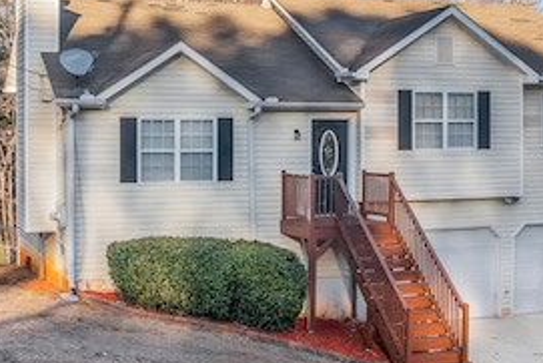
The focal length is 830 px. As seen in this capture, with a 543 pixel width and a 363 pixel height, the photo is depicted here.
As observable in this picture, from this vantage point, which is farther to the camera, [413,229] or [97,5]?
[97,5]

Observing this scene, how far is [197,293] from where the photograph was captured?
46.0ft

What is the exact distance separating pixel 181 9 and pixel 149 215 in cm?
615

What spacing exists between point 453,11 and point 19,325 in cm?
1057

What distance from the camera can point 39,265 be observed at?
18.6m

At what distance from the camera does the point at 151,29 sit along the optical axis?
18.1 meters

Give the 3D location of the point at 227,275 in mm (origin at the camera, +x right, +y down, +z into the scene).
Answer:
(-743, 1554, 14016)

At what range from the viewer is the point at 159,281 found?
1430cm

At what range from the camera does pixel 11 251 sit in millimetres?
22508

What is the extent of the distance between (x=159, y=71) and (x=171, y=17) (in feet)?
12.7

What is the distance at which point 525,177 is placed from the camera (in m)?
18.7

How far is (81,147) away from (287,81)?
446cm

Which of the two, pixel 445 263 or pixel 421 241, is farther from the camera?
pixel 445 263

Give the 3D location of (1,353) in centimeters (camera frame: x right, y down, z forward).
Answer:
(-305, 193, 945)

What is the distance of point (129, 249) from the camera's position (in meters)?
14.9

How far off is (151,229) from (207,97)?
2739 millimetres

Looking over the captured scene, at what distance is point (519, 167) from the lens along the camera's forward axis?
1823cm

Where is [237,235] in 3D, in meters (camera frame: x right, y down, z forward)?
(-0.68, 1.04, 16.40)

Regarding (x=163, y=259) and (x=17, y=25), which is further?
(x=17, y=25)

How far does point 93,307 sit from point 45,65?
5.15 m

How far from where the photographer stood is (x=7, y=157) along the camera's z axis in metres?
29.5
